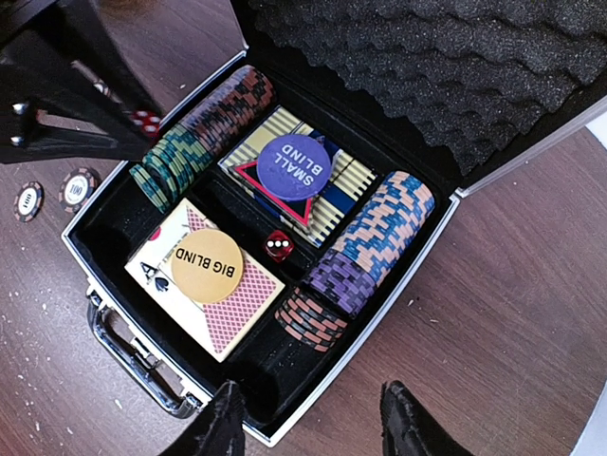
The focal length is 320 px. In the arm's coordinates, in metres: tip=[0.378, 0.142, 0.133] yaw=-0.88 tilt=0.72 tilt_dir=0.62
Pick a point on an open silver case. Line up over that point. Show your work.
Open silver case: at (427, 66)
Where the gripper would land: (302, 362)
Gap right in the image ≈ 0.061 m
Gap up in the image ≈ 0.143 m
Image right, in the arm's axes = (cos(yaw), sin(yaw)) = (cos(-0.88), sin(-0.88)) = (0.637, -0.771)
Image up, in the arm's axes = (-sin(yaw), cos(yaw)) = (0.771, 0.637)
Move = gap right × image right + gap up × image up = 0.061 × (0.637, -0.771) + 0.143 × (0.771, 0.637) = (0.149, 0.044) m
Goal = tip + move = (0.378, 0.142) + (0.149, 0.044) = (0.527, 0.186) m
Length of the move = √(0.149² + 0.044²) = 0.155 m
Lined up to begin with (within 0.02 m)? 0.155 ≥ 0.02, so no
